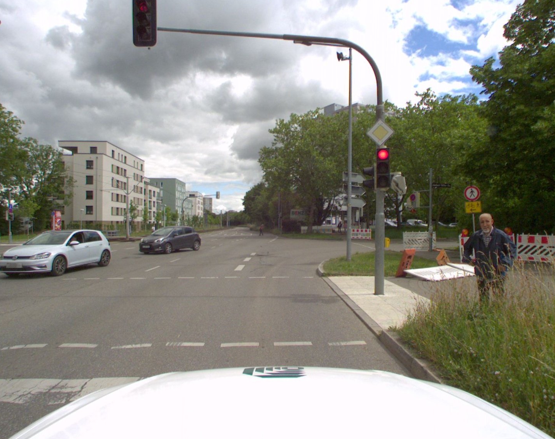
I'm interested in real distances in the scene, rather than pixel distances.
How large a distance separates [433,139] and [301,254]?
19.7 metres

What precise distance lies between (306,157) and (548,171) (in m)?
32.1

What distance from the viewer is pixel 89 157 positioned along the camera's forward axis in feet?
232

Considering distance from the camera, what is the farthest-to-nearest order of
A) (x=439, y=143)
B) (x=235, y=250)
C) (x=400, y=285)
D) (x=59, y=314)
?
(x=439, y=143), (x=235, y=250), (x=400, y=285), (x=59, y=314)

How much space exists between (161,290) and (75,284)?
116 inches

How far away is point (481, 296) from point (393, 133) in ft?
13.7

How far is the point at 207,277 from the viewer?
35.7 feet

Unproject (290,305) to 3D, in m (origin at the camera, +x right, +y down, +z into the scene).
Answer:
(0.23, 1.63, 7.13)

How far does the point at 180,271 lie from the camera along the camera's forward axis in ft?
40.4

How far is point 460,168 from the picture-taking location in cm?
1671

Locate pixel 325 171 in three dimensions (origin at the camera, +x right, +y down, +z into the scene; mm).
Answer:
(5095, -5142, 40980)

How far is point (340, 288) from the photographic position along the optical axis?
8.70m

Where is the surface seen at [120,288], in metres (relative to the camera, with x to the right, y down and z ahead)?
(-4.05, 1.74, 9.49)

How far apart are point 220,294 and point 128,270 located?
5.89m

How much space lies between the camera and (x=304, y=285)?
9428 millimetres

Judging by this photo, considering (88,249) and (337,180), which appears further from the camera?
(337,180)

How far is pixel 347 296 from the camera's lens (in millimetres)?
7783

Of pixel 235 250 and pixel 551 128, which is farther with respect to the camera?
pixel 235 250

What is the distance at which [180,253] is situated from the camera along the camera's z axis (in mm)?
19923

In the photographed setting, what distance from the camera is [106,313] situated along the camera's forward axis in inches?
259

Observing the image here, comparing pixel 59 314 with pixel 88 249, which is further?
pixel 88 249

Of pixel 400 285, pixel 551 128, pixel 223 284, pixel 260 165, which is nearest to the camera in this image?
pixel 400 285

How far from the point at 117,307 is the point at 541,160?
15.0 metres
